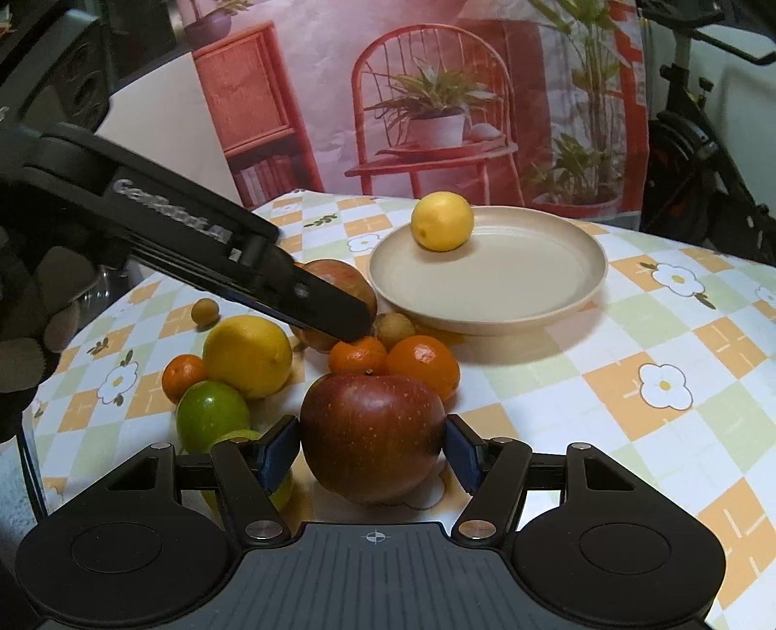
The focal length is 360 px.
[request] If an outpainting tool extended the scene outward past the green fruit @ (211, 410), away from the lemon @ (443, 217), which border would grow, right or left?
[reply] left
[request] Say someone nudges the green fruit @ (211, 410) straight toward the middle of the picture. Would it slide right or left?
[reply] right
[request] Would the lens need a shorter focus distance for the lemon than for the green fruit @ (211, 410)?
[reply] no
